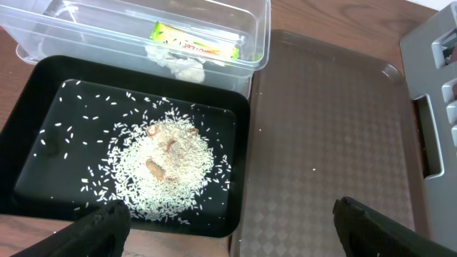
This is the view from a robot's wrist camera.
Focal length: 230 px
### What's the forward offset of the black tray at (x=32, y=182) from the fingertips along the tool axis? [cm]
That'd be 14.1 centimetres.

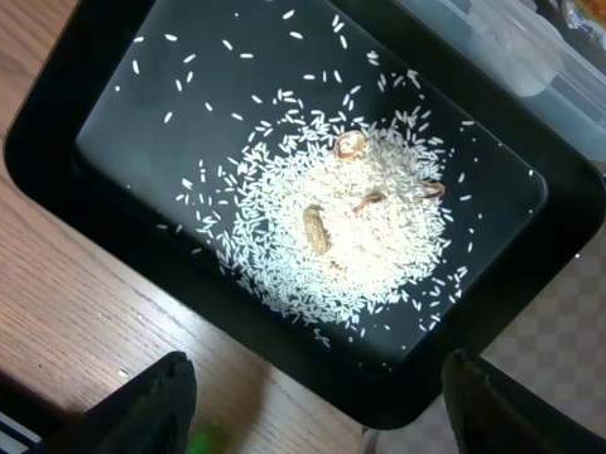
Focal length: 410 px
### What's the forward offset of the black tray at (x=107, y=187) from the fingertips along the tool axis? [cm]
That'd be 16.5 centimetres.

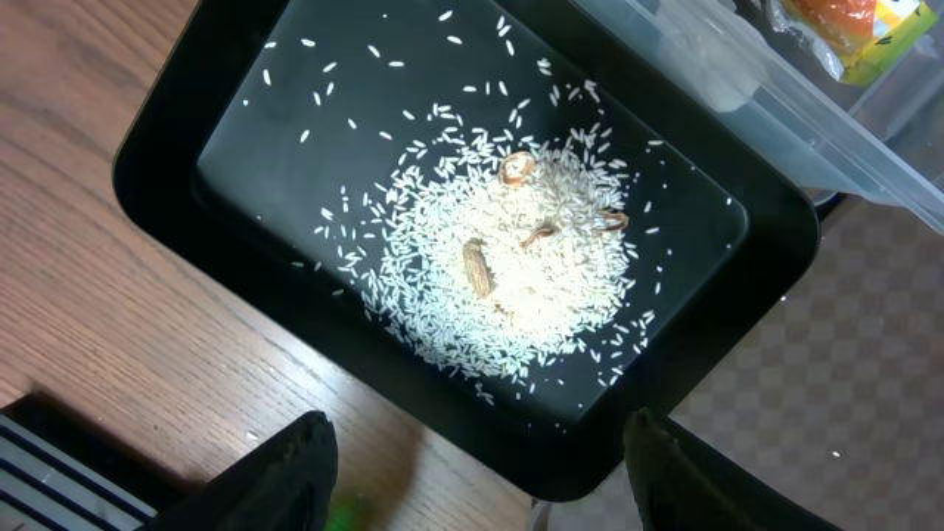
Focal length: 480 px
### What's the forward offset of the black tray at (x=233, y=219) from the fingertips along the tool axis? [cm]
That'd be 16.5 centimetres.

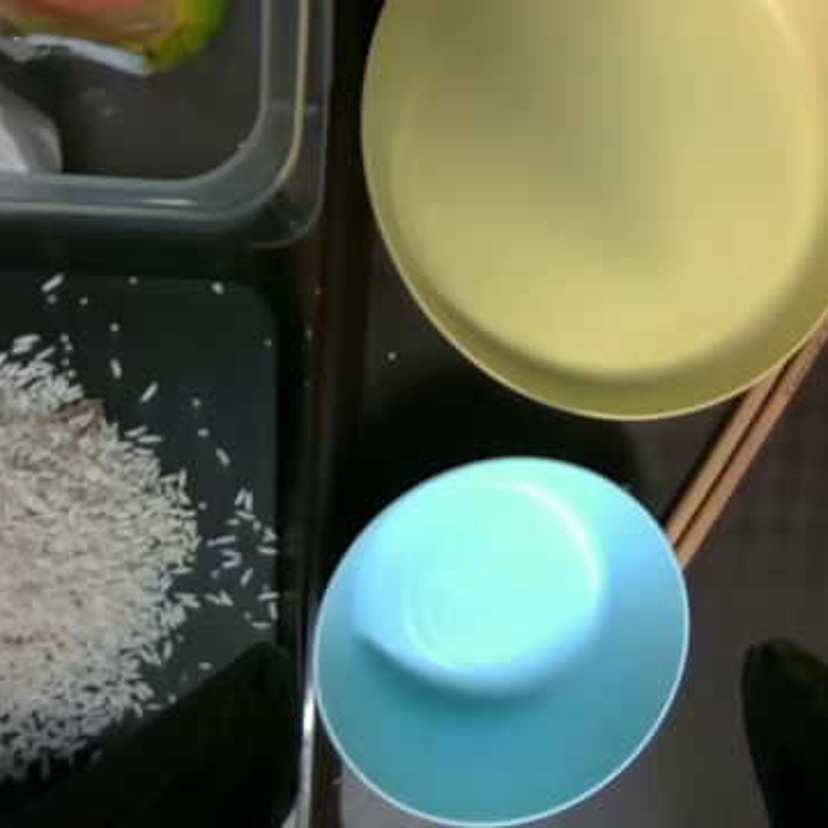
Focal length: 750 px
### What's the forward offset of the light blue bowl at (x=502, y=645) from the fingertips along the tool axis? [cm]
That'd be 14.1 centimetres.

